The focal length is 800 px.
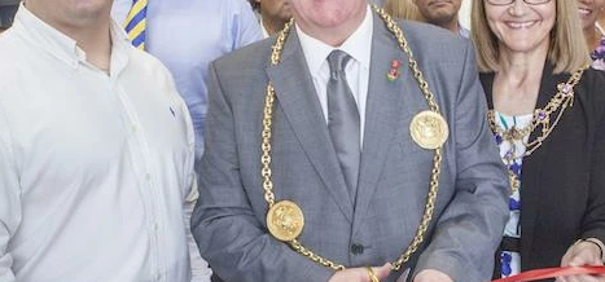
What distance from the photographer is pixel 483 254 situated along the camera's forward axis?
1727 millimetres

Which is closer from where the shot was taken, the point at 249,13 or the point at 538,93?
the point at 538,93

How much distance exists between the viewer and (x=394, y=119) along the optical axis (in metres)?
1.78

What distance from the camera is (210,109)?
1913 mm

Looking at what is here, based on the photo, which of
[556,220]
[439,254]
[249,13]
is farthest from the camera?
[249,13]

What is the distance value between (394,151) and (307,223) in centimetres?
25

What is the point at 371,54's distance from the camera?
1.84 meters

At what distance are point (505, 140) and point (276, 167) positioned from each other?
717mm

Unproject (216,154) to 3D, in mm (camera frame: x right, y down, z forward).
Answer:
(-191, 30, 1855)

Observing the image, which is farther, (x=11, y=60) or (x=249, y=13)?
(x=249, y=13)

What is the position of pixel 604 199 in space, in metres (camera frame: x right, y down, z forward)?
(0.79, 0.16, 2.04)

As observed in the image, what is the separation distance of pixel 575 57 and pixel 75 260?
138 centimetres

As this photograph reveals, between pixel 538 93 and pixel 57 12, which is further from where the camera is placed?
pixel 538 93

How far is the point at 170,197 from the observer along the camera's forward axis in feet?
6.31

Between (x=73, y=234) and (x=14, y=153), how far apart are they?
211 mm

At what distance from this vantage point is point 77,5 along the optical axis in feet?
5.94

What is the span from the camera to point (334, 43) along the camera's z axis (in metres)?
1.87

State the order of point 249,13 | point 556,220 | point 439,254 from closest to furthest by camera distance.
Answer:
1. point 439,254
2. point 556,220
3. point 249,13

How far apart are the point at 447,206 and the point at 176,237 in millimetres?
643

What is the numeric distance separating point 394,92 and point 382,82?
0.12 ft

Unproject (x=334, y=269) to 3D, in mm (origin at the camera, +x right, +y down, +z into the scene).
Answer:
(70, 274, 1720)

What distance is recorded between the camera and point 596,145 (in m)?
2.07

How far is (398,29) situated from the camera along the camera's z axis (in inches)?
74.6
